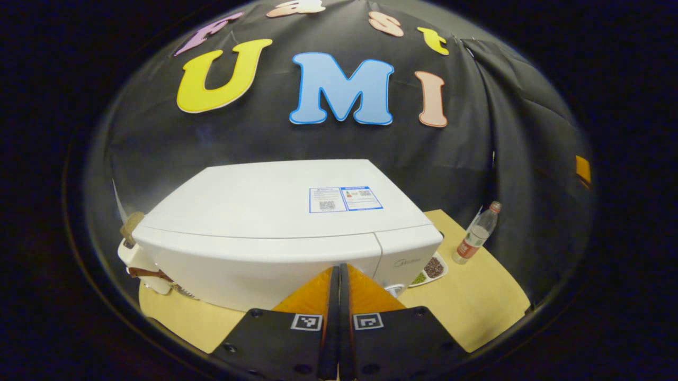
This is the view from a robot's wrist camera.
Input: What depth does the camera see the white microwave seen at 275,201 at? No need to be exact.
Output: 21 centimeters
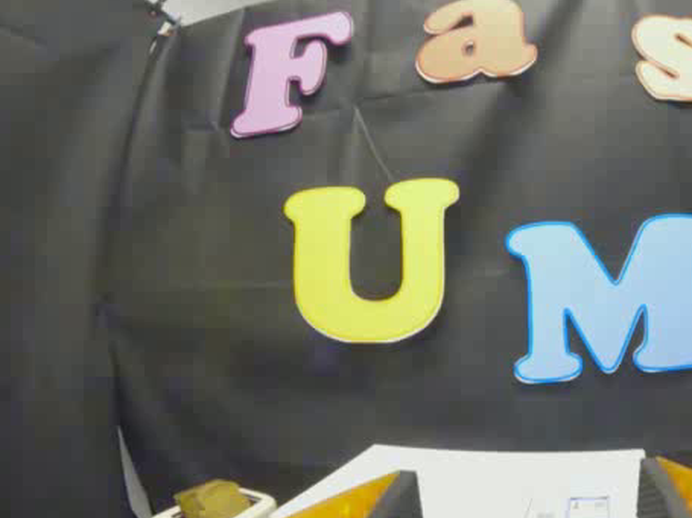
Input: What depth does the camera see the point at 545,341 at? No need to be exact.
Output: 78 centimeters
